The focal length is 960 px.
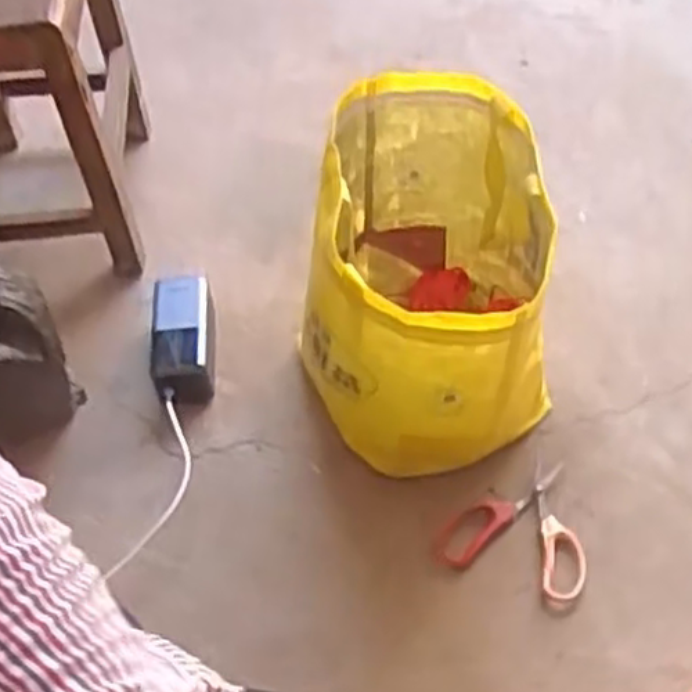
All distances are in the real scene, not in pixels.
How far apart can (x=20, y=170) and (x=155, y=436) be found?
0.473m

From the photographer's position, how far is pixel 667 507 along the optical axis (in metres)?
0.857

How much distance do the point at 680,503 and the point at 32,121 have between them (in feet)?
3.330

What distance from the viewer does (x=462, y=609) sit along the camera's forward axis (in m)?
0.808

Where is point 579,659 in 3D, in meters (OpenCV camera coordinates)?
(0.195, 0.262, 0.771)

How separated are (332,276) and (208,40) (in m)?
0.854

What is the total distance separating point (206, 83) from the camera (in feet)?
4.344

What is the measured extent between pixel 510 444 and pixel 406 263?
0.240 meters

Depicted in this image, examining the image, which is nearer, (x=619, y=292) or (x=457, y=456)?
(x=457, y=456)

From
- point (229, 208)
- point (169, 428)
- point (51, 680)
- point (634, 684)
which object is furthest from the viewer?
point (229, 208)

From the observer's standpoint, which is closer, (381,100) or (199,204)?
(381,100)

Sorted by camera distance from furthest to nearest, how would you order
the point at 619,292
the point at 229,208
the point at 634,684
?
the point at 229,208 > the point at 619,292 > the point at 634,684

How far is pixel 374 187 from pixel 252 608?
424 millimetres

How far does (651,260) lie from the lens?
1.067 meters

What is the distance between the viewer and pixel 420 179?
94.8cm

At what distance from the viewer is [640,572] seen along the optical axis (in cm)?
81.9

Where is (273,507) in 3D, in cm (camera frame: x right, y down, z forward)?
(-6.6, 15.1, 89.3)

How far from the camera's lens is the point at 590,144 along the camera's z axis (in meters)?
1.175

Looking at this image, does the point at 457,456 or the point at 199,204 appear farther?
the point at 199,204

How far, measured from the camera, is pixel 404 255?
40.59 inches

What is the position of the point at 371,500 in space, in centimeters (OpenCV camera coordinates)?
(2.5, 14.5, 88.8)

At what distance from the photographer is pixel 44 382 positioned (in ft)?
2.830

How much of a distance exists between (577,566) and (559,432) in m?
0.143
